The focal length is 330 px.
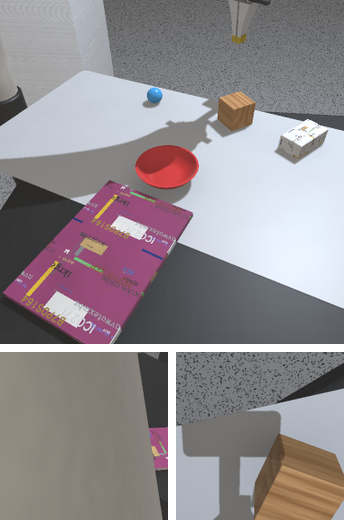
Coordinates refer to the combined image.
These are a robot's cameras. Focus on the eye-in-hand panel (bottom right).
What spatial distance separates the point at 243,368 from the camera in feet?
3.760

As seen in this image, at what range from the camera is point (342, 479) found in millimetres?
223

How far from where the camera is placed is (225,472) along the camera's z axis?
0.265 meters

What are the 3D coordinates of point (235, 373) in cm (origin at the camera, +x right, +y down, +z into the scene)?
(-8.6, -22.0, 115.4)

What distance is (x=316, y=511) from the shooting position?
0.222 meters

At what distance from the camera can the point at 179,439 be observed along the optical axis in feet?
0.826

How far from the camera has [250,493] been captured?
0.274 meters

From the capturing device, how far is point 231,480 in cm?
26.8

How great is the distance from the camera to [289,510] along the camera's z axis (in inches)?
8.71

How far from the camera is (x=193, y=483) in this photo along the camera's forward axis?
0.885ft
